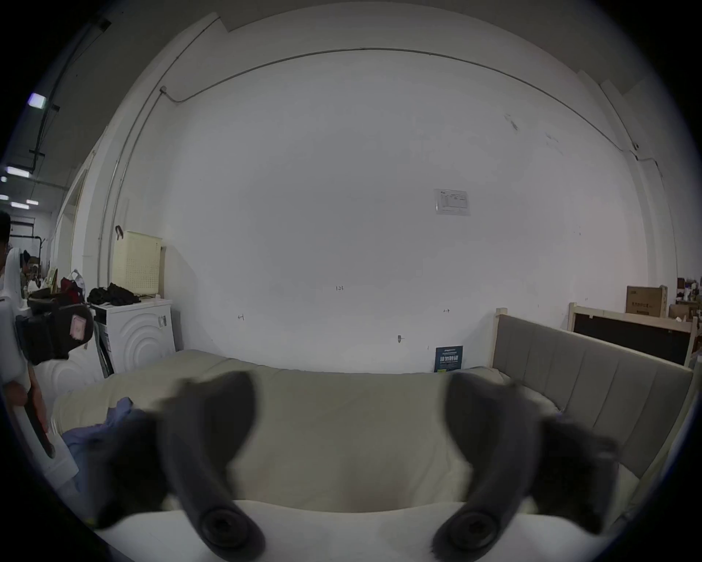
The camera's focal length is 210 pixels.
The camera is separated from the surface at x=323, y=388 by 34in.
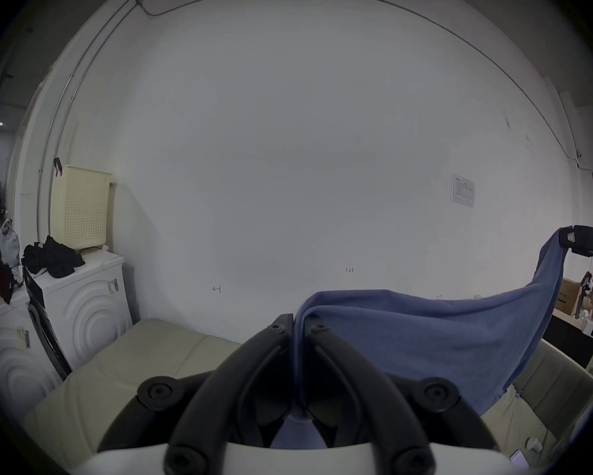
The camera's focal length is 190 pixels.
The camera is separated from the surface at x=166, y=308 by 37in.
